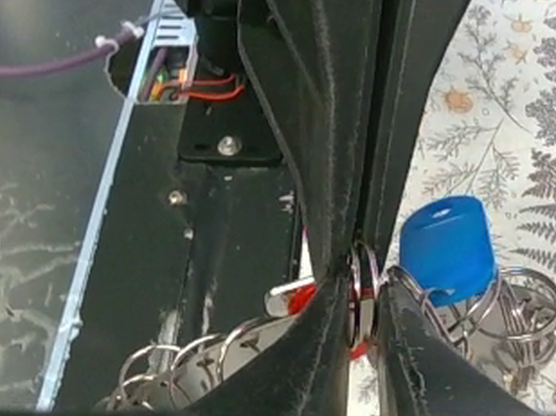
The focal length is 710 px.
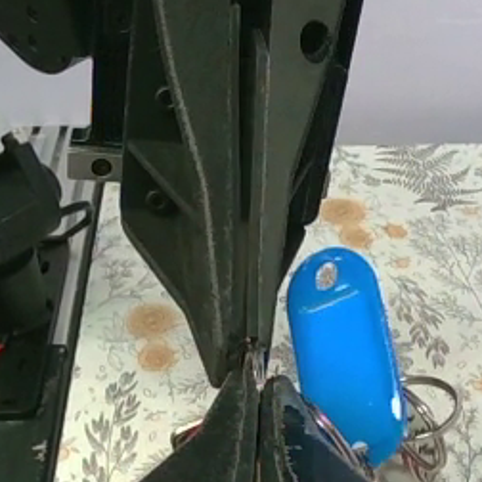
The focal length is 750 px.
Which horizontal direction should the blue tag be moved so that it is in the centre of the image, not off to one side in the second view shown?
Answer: Left.
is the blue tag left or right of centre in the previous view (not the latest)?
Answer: Right.
